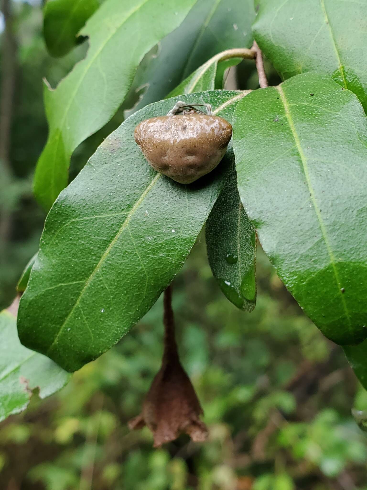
> What's the grasp width for the green leaf @ (114, 243)? No need to be exact. Tell me briefly.
I'd estimate 2 centimetres.
> What would a ruler say the green leaf @ (114, 243) is, lengthwise? No need to be exact. Tell me briefly.
About 4 centimetres, I think.
